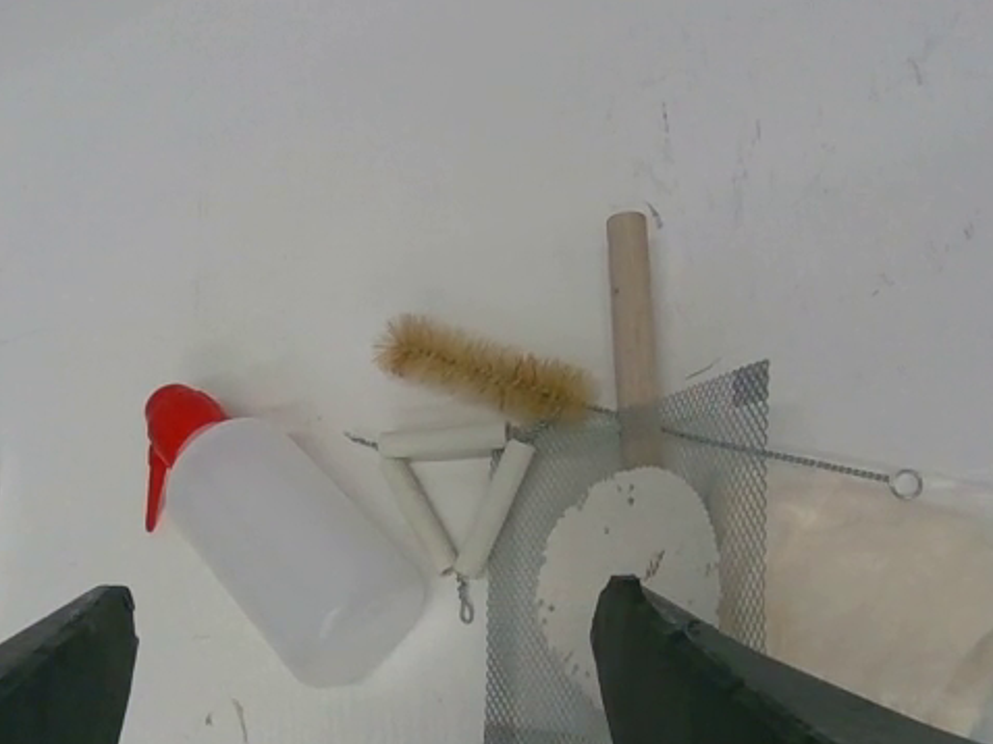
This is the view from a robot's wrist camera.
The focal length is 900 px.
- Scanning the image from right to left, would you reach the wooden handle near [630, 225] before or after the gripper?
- Before.
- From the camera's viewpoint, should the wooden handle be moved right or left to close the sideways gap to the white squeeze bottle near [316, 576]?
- Left.
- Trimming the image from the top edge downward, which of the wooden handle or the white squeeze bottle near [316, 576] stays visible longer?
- The white squeeze bottle.
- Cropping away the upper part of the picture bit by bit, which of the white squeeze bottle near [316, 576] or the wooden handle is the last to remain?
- The white squeeze bottle.
